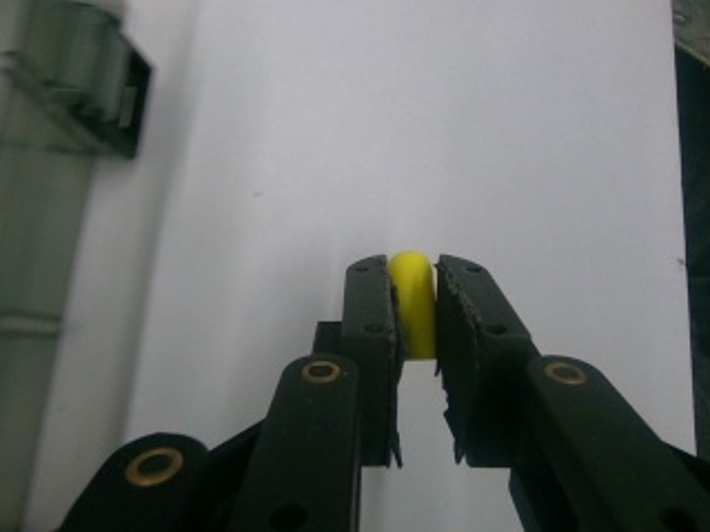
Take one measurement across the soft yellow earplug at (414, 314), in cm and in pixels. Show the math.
Real size ≈ 2.3 cm
Opposite edges: (408, 251), (418, 357)
Apparent size = √((418 - 408)² + (357 - 251)²) = 106 px
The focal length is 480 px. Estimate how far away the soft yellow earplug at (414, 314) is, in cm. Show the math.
Depth = focal length × real size / apparent size = 480 × 2.3 / 106 = 10.4 cm
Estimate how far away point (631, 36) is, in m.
0.163
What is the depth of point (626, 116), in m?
0.157
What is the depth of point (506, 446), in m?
0.074
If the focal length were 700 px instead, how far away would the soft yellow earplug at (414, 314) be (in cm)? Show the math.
Depth = focal length × real size / apparent size = 700 × 2.3 / 106 = 15.2 cm
